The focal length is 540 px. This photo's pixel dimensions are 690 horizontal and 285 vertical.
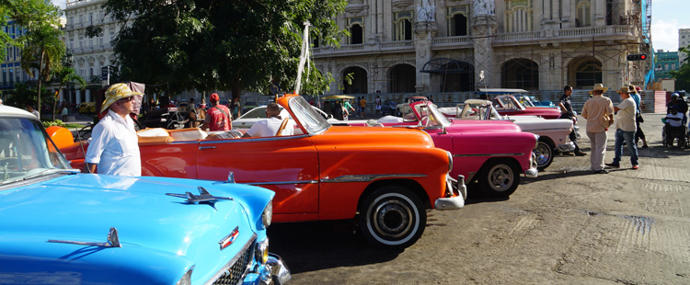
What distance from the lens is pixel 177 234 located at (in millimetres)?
2654

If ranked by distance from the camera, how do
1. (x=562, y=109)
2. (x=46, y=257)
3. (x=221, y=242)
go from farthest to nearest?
(x=562, y=109), (x=221, y=242), (x=46, y=257)

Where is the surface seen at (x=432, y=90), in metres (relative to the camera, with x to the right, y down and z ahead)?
(7.39, -4.37, 45.50)

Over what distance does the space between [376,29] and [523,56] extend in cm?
1277

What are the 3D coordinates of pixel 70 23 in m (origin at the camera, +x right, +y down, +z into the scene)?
(-36.46, -15.82, 71.81)

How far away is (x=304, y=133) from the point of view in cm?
568

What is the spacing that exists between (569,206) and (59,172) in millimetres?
6670

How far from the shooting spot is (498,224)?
6777 mm

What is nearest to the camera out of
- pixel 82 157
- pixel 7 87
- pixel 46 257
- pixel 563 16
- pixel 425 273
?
pixel 46 257

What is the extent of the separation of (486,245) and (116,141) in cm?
388

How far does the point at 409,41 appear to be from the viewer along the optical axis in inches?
1807

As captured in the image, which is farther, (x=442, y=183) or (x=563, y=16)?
(x=563, y=16)

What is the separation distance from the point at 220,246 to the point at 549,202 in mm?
6368

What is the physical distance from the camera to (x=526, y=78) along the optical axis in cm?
4544

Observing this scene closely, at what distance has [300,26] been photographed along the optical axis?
17922 millimetres

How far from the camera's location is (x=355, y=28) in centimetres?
4962

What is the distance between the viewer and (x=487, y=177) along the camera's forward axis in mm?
8281

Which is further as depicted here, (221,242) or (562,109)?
(562,109)

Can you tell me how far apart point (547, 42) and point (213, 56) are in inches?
1244

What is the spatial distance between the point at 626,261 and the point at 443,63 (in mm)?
39815

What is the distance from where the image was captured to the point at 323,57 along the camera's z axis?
49656 mm

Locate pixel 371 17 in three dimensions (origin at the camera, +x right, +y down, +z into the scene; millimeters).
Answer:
(2321, -11034, 47875)

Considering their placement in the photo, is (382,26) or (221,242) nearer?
(221,242)
